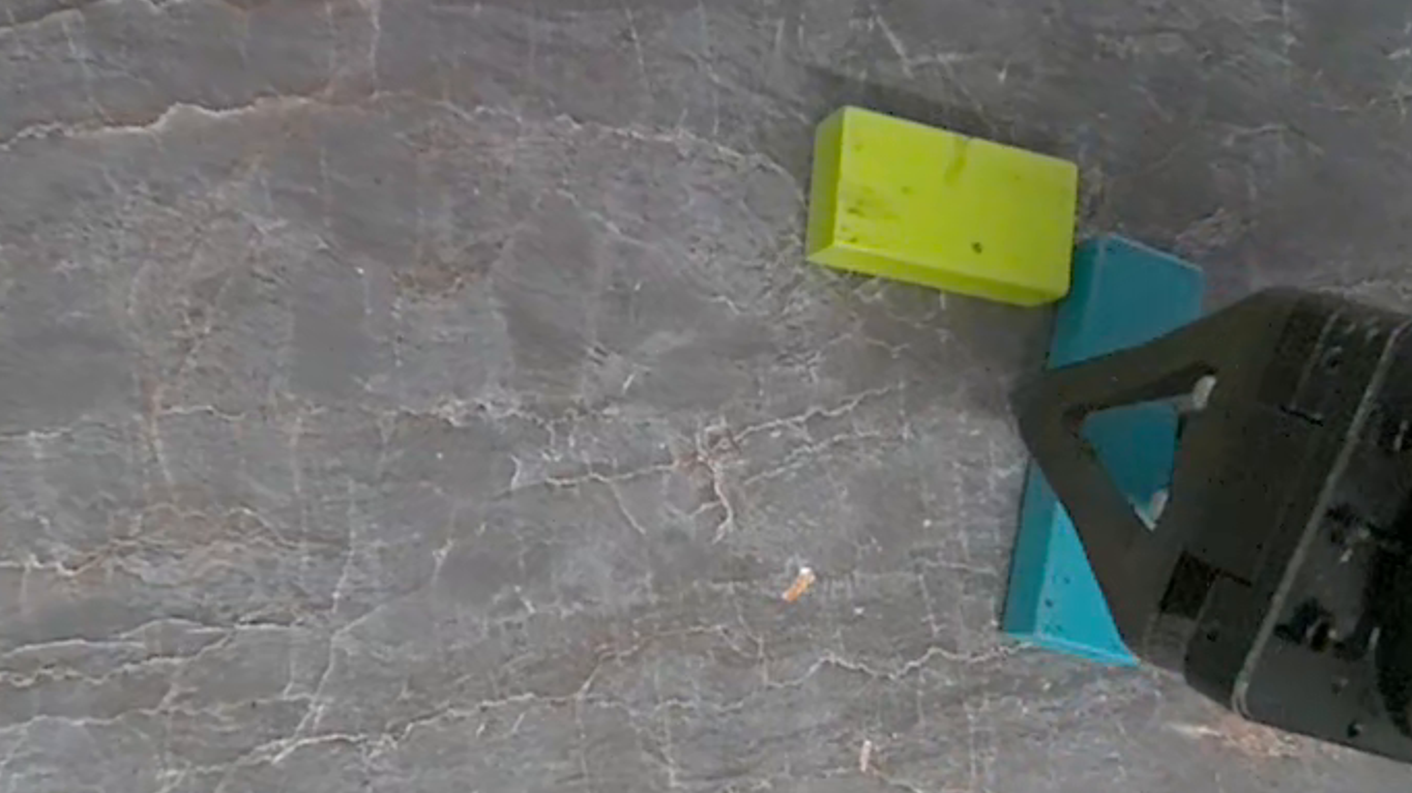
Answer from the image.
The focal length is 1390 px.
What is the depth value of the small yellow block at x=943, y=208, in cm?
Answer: Around 30.6 centimetres
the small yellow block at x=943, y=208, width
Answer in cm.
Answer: Around 3.2 centimetres
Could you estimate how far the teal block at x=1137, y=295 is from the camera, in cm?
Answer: Around 31.8 centimetres
